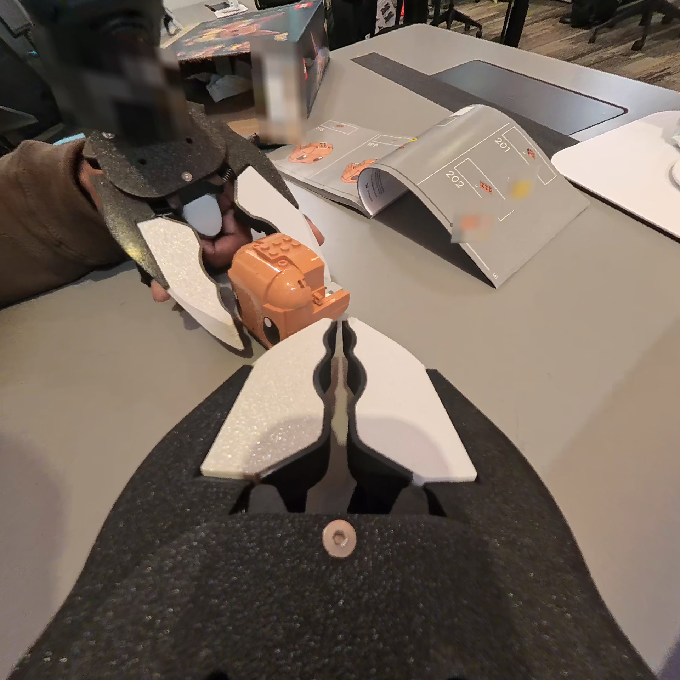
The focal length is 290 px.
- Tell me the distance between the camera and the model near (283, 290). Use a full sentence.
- Seen from the camera, the model near (283, 290) lies at a depth of 0.151 meters.
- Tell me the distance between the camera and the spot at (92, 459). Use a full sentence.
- Seen from the camera, the spot at (92, 459) lies at a depth of 0.179 meters.
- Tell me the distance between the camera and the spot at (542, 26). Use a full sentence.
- Seen from the camera, the spot at (542, 26) lies at a depth of 2.832 meters.
